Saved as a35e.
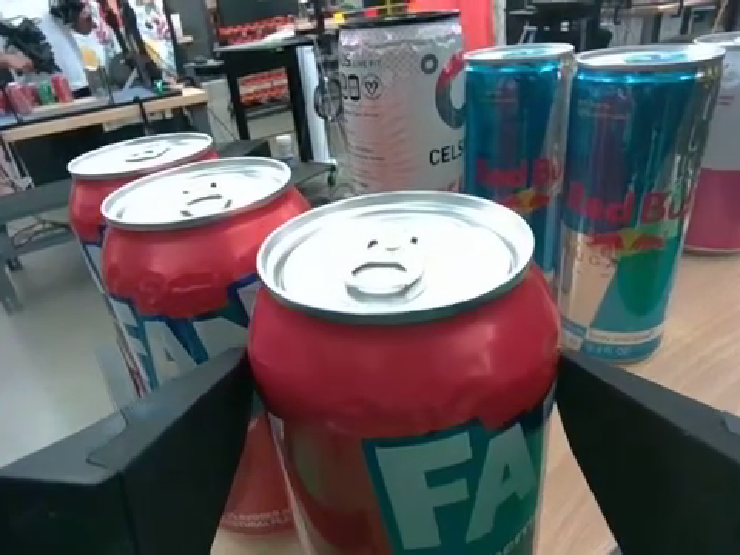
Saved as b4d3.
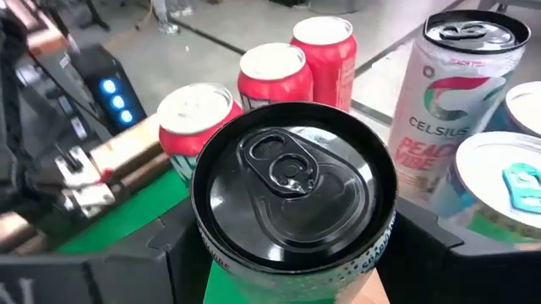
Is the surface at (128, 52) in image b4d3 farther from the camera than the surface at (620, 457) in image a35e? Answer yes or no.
yes
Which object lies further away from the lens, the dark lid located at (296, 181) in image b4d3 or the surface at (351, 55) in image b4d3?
surface at (351, 55) in image b4d3
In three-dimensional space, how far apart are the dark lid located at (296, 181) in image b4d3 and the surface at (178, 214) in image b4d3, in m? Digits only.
0.034
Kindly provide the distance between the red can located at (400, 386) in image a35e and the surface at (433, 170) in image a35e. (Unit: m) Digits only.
0.164
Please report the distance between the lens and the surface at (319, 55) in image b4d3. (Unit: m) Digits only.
0.241
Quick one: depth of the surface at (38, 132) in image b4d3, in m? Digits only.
1.764
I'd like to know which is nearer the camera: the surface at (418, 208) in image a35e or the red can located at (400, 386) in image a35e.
red can located at (400, 386) in image a35e
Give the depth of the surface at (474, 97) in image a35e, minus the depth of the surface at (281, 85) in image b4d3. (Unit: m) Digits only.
0.032
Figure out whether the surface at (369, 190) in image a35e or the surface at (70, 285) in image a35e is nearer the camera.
surface at (369, 190) in image a35e
